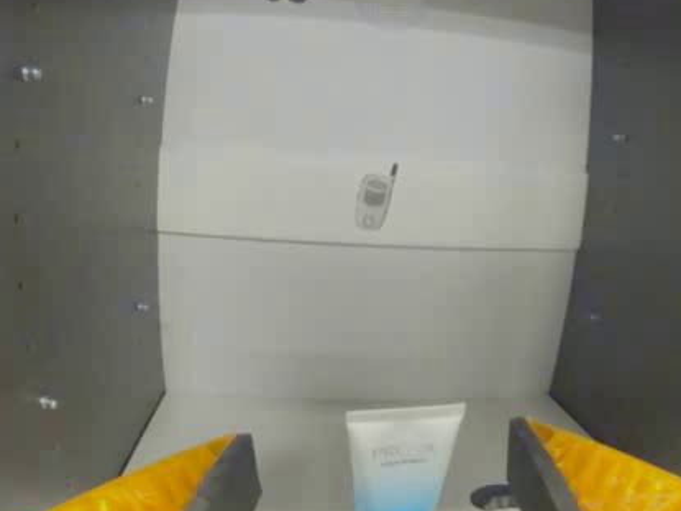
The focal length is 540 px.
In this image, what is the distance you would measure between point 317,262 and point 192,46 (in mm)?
233

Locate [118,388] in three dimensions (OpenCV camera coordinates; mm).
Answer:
(-153, 109, 332)

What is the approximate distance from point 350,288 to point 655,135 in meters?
0.285

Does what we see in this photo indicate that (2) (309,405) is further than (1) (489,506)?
Yes

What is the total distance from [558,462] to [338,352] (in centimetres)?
34.7

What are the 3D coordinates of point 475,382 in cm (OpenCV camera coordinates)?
(12.7, 14.2, 48.2)

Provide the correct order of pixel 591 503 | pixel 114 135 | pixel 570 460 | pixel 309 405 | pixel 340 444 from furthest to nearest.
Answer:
1. pixel 309 405
2. pixel 340 444
3. pixel 114 135
4. pixel 570 460
5. pixel 591 503

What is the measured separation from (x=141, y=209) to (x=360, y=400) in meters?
0.274

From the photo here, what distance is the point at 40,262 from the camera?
219mm

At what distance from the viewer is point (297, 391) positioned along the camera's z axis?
47.1cm

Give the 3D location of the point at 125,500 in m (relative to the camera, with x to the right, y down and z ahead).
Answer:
(-0.053, 0.070, 0.109)

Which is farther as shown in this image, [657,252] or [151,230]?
[151,230]

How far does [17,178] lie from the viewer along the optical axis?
0.621ft

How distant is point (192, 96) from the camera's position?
0.404 m

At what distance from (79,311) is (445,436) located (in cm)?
20.4

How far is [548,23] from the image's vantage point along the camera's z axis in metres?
0.409

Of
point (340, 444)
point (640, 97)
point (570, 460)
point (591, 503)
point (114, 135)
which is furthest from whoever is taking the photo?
point (340, 444)

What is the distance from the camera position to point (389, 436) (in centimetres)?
22.3

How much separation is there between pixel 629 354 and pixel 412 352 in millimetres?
191

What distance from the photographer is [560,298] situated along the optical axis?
46.5 cm

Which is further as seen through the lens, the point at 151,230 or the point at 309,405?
the point at 309,405

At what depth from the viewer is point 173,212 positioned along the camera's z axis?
422mm

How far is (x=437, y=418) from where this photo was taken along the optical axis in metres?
0.228
